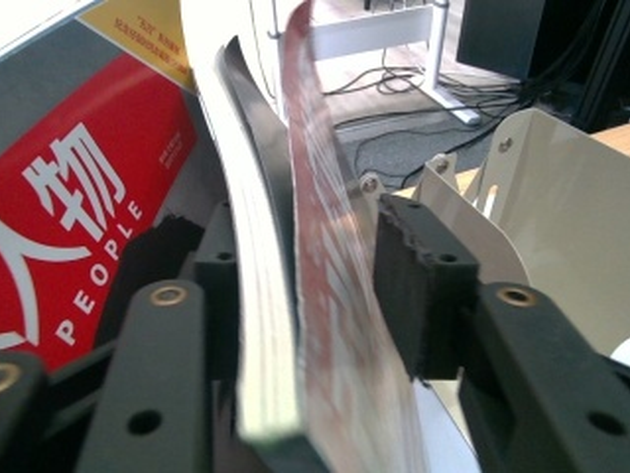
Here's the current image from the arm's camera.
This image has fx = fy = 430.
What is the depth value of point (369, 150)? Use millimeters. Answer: Seen from the camera, point (369, 150) lies at a depth of 1791 millimeters.
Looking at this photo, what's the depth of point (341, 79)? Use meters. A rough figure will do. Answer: Point (341, 79) lies at roughly 2.34 meters from the camera.
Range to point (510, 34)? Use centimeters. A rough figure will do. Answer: Point (510, 34) lies at roughly 178 centimeters from the camera.
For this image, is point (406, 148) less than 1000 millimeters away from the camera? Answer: No.
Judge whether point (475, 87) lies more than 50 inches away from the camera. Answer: Yes.
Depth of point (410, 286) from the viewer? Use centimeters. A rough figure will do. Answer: The camera is separated from point (410, 286) by 9 centimeters.
